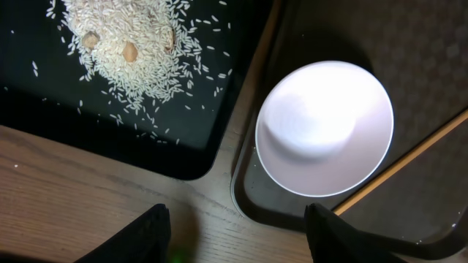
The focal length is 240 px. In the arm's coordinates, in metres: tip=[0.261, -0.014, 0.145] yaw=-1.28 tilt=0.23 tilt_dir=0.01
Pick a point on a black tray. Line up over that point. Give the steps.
Black tray: pixel (33, 114)
Where the gripper would land: (225, 131)
Error right in the image ≈ -0.189 m
Error up in the image ≈ 0.015 m
Image right, in the arm's axes = (cos(yaw), sin(yaw)) = (cos(-1.28), sin(-1.28)) = (0.287, -0.958)
Image up, in the arm's axes = (-sin(yaw), cos(yaw)) = (0.958, 0.287)
Move = error right × image right + error up × image up = -0.189 × (0.287, -0.958) + 0.015 × (0.958, 0.287) = (-0.040, 0.185) m
Goal = tip + move = (0.261, -0.014) + (-0.040, 0.185) = (0.221, 0.171) m
Length of the move = √((-0.040)² + 0.185²) = 0.189 m
Lined up before the move (within 0.02 m)? 0.189 ≥ 0.02, so no
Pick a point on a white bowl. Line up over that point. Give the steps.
White bowl: pixel (324, 128)
Where the gripper would land: (225, 131)
Error right in the image ≈ 0.101 m
Error up in the image ≈ 0.002 m
Image right, in the arm's axes = (cos(yaw), sin(yaw)) = (cos(-1.28), sin(-1.28)) = (0.287, -0.958)
Image up, in the arm's axes = (-sin(yaw), cos(yaw)) = (0.958, 0.287)
Move = error right × image right + error up × image up = 0.101 × (0.287, -0.958) + 0.002 × (0.958, 0.287) = (0.031, -0.096) m
Goal = tip + move = (0.261, -0.014) + (0.031, -0.096) = (0.292, -0.110) m
Length of the move = √(0.031² + (-0.096)²) = 0.101 m
Lined up before the move (within 0.02 m)? 0.101 ≥ 0.02, so no
